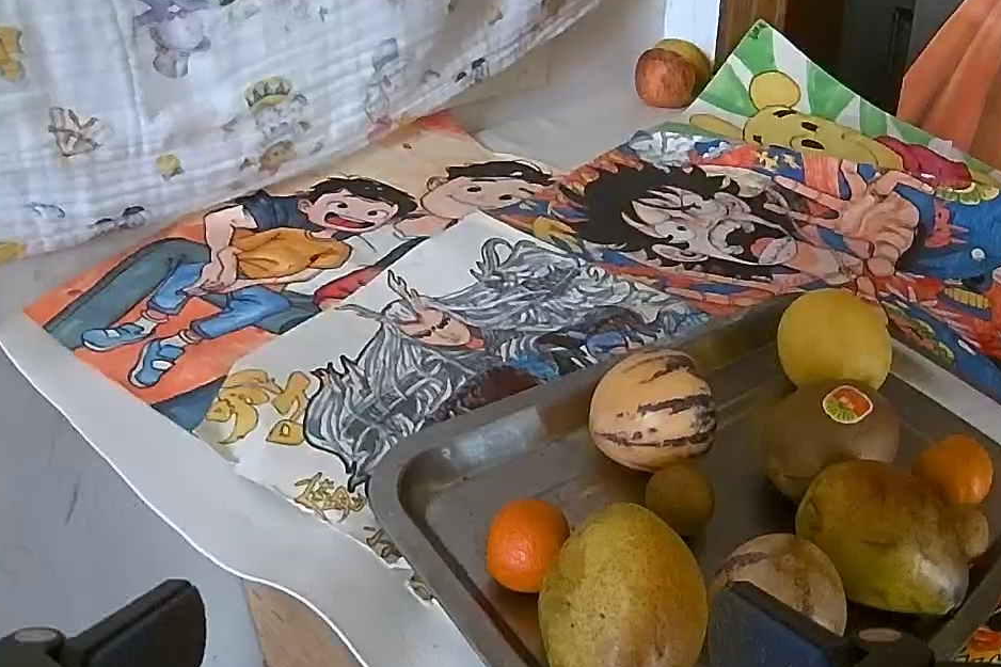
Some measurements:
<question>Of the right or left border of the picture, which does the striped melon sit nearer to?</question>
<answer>right</answer>
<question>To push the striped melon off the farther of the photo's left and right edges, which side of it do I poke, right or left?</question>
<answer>right</answer>
